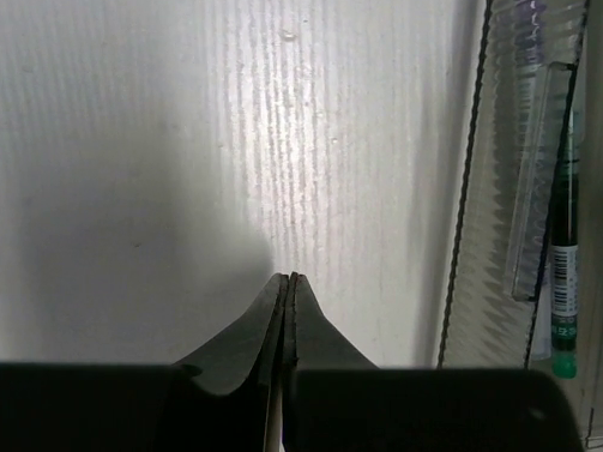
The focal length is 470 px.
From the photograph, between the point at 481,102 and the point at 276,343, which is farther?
the point at 481,102

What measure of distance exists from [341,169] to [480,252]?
2.31 inches

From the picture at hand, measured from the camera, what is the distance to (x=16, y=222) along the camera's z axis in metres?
0.155

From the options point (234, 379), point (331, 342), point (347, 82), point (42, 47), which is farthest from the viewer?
point (347, 82)

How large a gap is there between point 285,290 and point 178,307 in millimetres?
59

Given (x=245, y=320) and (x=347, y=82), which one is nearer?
(x=245, y=320)

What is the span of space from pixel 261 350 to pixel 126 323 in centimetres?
9.9

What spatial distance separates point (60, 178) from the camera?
0.512 feet

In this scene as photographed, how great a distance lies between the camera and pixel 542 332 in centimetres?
19.8

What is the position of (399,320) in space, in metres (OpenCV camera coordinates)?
(0.040, 0.039, 0.192)

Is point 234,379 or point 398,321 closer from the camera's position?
point 234,379

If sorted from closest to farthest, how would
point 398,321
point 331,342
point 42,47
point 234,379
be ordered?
point 234,379, point 331,342, point 42,47, point 398,321

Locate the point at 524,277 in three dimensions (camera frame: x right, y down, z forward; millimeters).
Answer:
(68, 16, 142)

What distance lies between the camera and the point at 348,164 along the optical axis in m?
0.176

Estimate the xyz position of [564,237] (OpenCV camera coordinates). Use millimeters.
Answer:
(103, 5, 180)

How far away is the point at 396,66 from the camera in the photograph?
174mm

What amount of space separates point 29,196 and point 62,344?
5.3 cm

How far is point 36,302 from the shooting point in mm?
160

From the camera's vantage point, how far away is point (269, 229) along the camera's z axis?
0.570 feet

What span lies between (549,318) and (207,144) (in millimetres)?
158

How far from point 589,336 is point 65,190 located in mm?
226

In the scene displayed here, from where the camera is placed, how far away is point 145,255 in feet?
0.544

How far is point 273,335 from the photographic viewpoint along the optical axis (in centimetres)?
9.7
